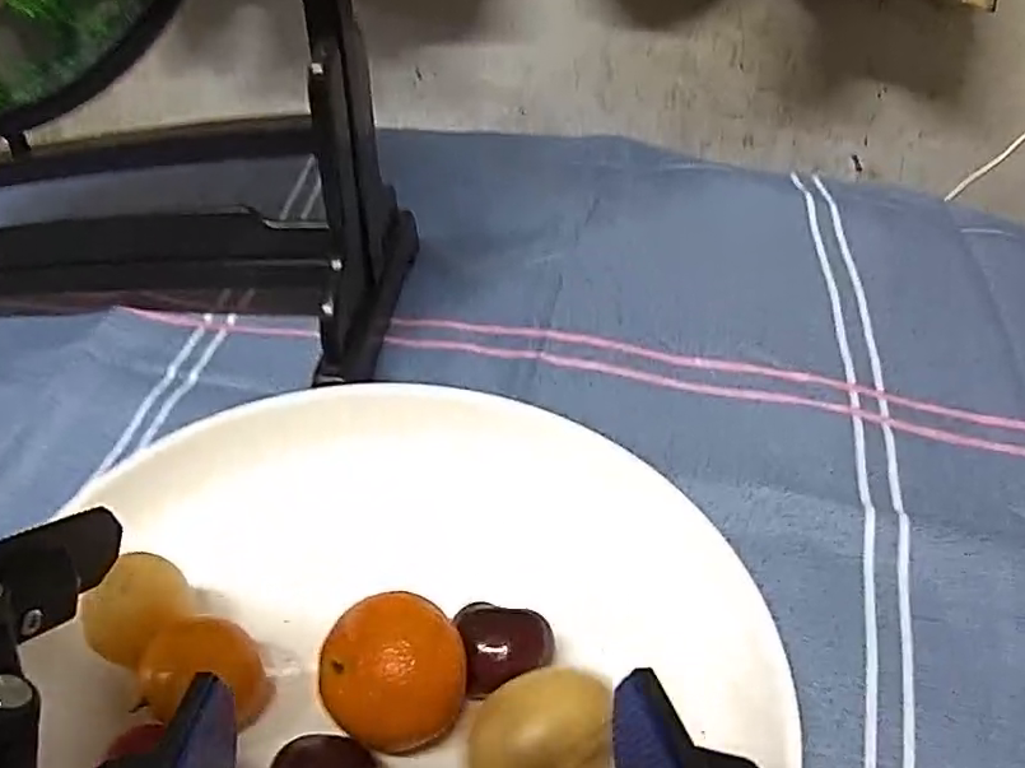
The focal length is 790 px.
Is the orange @ (392, 659) over 7 centimeters across? Return JSON. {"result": false}
Tell me the move, in the camera's own directions (left/right, up/down, forward/back), that brings the tan round fruit @ (541, 734) to where the orange @ (392, 659) is. Answer in centimetres. Use signs: + is right and up and forward. Return JSON. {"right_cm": -3.7, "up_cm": 1.5, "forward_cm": 1.9}
